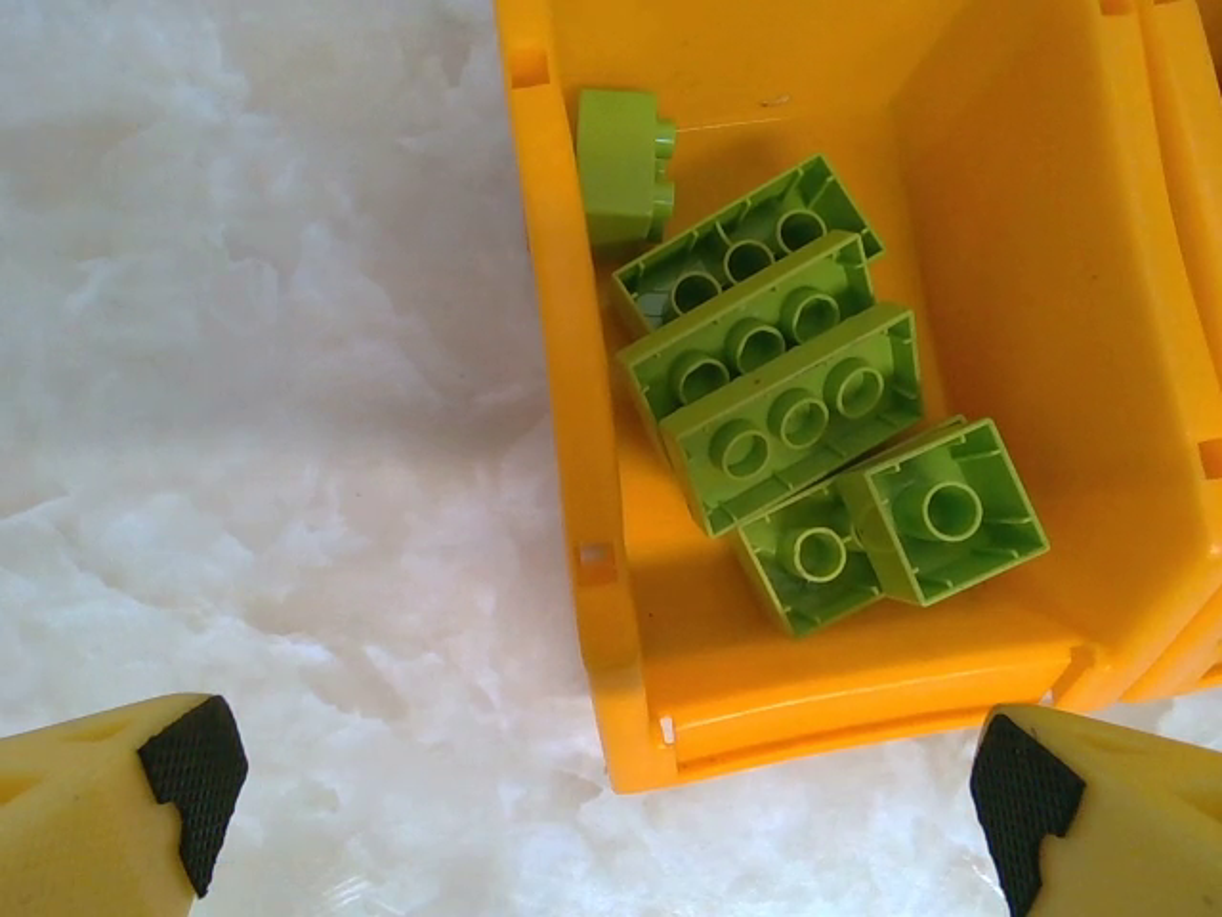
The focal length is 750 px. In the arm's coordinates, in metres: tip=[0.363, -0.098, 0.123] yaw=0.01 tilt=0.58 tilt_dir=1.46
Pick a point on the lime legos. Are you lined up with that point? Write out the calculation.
Lime legos: at (802, 381)
Where the gripper would land: (587, 687)
Offset right in the image ≈ 0.053 m
Offset up in the image ≈ 0.064 m
Image right, in the arm's axes = (cos(yaw), sin(yaw)) = (cos(0.01), sin(0.01)) = (1.000, 0.010)
Image up, in the arm's axes = (-sin(yaw), cos(yaw)) = (-0.010, 1.000)
Move = offset right · image right + offset up · image up = 0.053 · (1.000, 0.010) + 0.064 · (-0.010, 1.000) = (0.052, 0.065) m
Goal = tip + move = (0.363, -0.098) + (0.052, 0.065) = (0.415, -0.033) m
Length of the move = √(0.052² + 0.065²) = 0.083 m
Lined up (within 0.02 m)? 0.083 ≥ 0.02, so no
